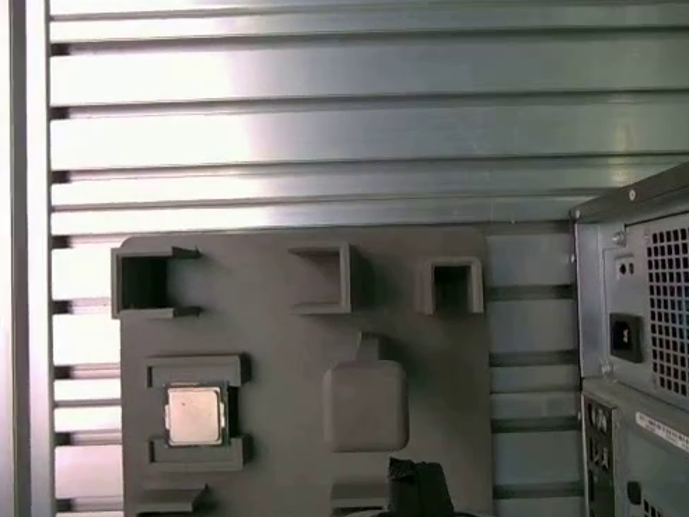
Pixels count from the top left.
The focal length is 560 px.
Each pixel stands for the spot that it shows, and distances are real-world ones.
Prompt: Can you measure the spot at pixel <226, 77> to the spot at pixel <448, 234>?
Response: approximately 17 centimetres

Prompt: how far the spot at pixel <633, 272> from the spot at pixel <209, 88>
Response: approximately 27 centimetres

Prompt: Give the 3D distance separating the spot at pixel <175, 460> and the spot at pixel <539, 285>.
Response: approximately 24 centimetres

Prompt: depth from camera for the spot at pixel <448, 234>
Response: approximately 33 centimetres

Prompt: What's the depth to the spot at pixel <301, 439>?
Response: approximately 33 centimetres

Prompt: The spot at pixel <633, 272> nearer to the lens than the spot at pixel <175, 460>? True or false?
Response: true

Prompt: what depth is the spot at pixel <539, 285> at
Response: approximately 33 centimetres

